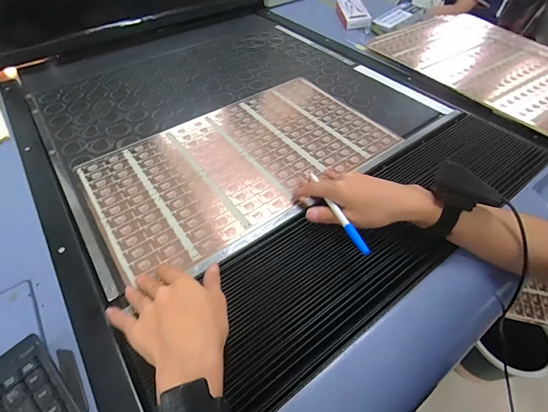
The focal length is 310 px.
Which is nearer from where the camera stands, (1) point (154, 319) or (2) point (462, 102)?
(1) point (154, 319)

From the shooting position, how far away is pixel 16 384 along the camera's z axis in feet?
0.97

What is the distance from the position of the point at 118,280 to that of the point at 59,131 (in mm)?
380

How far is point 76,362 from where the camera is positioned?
333 mm

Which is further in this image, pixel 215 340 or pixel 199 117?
pixel 199 117

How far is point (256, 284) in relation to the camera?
38.7 cm

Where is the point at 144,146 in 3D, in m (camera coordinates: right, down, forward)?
(-0.238, -0.109, 0.563)

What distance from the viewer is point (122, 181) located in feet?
1.67

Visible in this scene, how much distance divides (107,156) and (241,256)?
0.33 m

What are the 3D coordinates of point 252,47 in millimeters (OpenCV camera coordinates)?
(-57, -424, 819)

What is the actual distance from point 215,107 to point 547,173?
61.3 centimetres

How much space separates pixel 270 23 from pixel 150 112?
502mm

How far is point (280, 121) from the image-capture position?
60.7 centimetres

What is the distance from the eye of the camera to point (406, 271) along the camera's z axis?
399mm

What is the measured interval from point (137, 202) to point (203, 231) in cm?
12.5

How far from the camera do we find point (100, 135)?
1.925 feet

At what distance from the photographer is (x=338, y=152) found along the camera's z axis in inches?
21.41

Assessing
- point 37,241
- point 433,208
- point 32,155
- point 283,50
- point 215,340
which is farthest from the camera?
point 283,50

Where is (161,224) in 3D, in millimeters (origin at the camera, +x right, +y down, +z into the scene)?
(-167, 27, 451)

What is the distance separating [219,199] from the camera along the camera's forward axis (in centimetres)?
48.1

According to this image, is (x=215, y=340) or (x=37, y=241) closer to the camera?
(x=215, y=340)

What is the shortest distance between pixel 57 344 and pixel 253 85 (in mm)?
596

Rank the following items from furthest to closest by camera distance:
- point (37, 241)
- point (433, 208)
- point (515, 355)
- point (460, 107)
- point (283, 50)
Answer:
point (515, 355) → point (283, 50) → point (460, 107) → point (37, 241) → point (433, 208)
